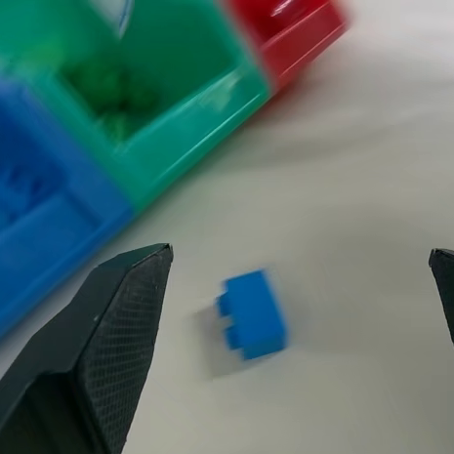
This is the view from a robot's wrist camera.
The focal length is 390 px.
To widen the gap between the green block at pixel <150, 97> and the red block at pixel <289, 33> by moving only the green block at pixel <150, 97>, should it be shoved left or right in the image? Left
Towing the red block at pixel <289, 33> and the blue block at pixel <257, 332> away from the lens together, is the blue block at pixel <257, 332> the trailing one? Yes
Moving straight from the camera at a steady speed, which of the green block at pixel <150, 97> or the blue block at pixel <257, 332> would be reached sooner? The blue block
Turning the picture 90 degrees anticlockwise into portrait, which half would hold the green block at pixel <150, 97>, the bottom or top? Bottom
